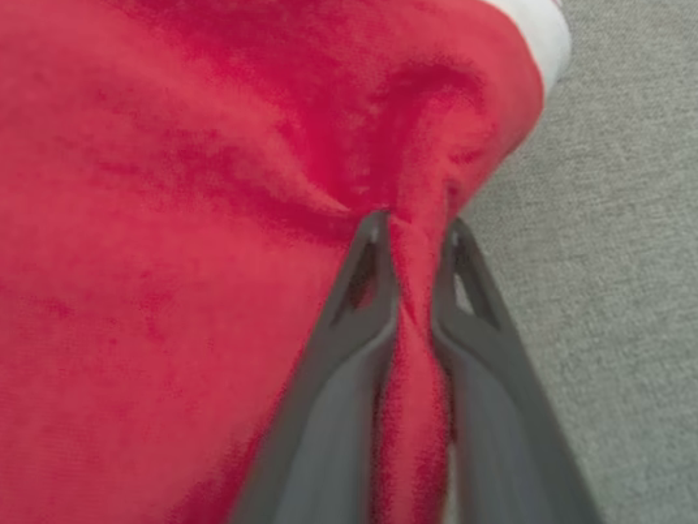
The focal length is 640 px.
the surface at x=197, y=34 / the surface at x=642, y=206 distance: 10.2 cm
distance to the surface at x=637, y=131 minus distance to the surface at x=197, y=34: 3.6 cm
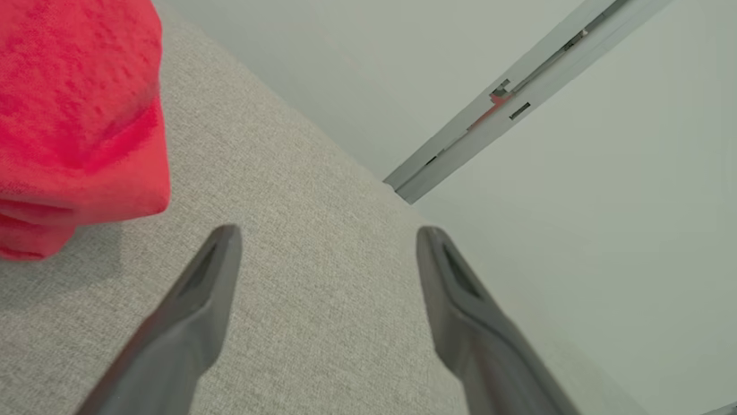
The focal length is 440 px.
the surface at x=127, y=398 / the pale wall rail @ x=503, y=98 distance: 72.0 cm
